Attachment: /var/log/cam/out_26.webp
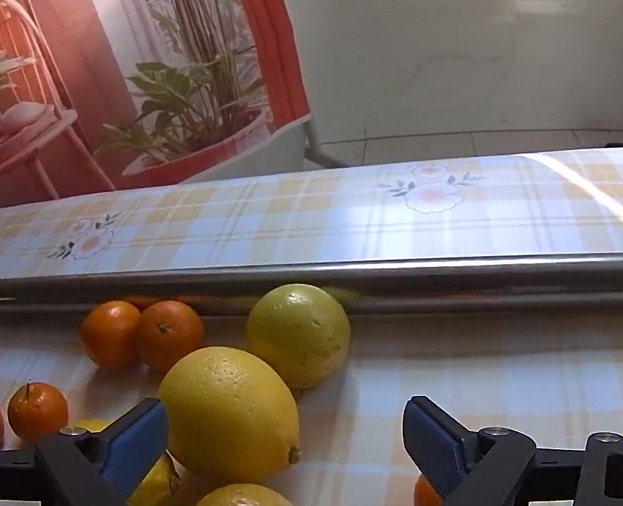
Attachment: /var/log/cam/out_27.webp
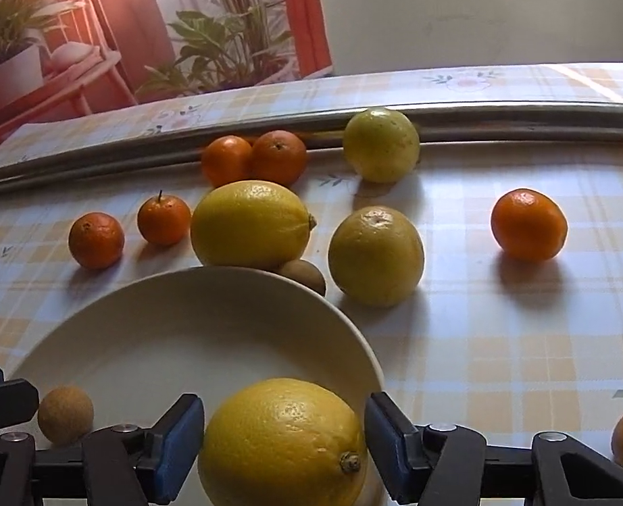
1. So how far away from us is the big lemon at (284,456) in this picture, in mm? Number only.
118
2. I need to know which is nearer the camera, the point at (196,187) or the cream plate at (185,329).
cream plate at (185,329)
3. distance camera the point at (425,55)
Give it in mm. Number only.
1360
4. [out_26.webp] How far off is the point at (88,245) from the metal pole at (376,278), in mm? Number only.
259
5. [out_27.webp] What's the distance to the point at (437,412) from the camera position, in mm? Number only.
200
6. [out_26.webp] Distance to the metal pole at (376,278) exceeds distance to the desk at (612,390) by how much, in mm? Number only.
54
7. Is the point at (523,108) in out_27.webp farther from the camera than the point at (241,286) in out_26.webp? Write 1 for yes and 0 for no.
1
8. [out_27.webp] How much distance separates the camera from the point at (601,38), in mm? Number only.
1199
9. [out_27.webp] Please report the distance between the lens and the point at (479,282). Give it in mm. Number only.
247
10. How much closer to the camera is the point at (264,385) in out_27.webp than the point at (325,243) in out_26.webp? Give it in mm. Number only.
186
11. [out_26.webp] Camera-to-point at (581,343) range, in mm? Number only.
218
